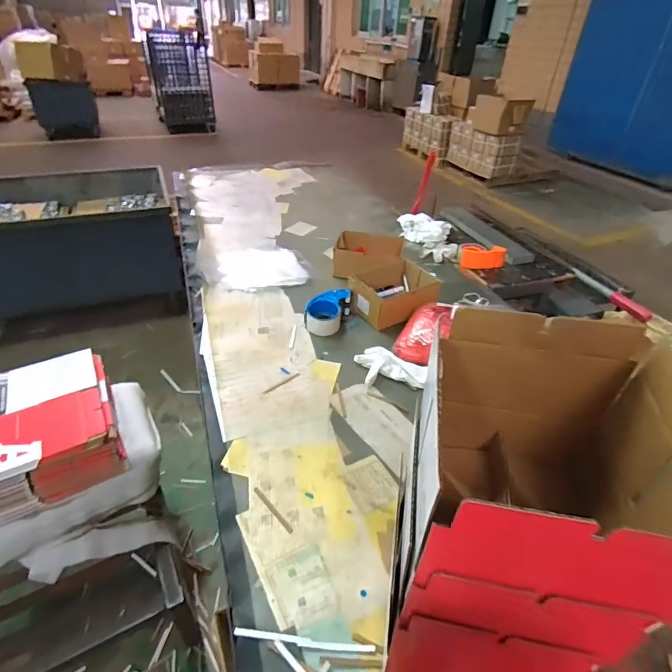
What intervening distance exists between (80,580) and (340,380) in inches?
40.41

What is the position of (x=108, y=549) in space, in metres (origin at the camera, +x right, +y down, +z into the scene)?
(-0.586, 0.550, 1.085)

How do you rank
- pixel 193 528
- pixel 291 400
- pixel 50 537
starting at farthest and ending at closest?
pixel 193 528, pixel 50 537, pixel 291 400

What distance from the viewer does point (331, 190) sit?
6.066 feet

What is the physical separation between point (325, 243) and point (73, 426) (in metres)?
0.91

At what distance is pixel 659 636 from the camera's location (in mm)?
533

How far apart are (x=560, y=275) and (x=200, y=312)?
109.2cm

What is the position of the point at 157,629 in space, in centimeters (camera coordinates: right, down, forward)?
(-50.0, 82.2, 118.0)

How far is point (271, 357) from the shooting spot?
3.065ft

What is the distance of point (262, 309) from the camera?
1.09m

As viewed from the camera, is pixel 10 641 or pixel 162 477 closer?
pixel 10 641

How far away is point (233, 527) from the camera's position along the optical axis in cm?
64.5

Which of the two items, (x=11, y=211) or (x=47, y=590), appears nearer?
(x=47, y=590)

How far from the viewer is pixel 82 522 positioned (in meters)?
1.04

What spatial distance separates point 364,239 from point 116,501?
996mm

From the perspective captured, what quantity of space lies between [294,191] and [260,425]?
1.28 metres

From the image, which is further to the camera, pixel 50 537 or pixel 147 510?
pixel 147 510

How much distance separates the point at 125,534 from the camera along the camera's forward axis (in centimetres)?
111.2

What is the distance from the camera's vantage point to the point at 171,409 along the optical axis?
1.75 m

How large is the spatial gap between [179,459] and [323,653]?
1.26 metres

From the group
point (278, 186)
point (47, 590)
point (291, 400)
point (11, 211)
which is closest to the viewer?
point (291, 400)

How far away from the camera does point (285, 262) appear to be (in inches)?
50.31

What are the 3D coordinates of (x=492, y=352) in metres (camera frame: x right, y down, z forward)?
(0.148, 0.015, 0.397)
